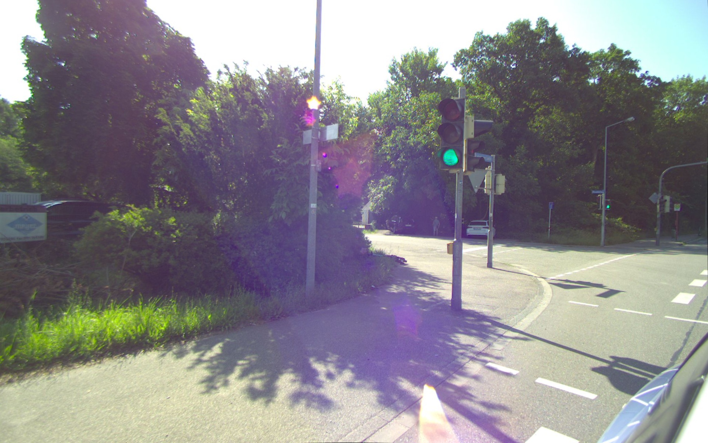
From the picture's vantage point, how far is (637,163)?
39.6 metres

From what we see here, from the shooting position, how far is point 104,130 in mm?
10758

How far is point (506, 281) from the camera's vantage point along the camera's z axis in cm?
900

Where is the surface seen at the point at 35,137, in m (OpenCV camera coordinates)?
(-10.29, -2.52, 12.01)

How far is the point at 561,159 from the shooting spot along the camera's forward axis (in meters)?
34.6

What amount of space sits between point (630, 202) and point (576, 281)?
3503 cm

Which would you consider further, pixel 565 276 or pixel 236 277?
pixel 565 276

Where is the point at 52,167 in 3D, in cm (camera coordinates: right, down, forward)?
(-957, -153, 1179)

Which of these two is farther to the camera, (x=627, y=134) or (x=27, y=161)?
(x=627, y=134)

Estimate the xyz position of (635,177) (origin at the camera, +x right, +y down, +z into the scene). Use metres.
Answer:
(29.82, -3.99, 38.13)

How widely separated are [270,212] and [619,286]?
807cm

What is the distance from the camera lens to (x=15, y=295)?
14.9 ft

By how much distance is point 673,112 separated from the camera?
1740 inches

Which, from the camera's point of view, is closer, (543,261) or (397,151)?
(543,261)

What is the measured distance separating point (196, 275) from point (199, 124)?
9.11 feet

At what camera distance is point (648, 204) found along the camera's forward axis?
33671 millimetres

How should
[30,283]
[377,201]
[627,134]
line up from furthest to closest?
[627,134] → [377,201] → [30,283]

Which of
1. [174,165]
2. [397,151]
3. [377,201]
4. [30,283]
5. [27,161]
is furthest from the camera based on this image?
[397,151]

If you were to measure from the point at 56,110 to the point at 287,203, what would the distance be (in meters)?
8.85

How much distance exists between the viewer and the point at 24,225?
8206mm

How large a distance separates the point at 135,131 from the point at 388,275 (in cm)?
876

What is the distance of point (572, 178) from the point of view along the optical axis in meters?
34.0

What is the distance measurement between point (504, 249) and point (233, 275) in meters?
14.0
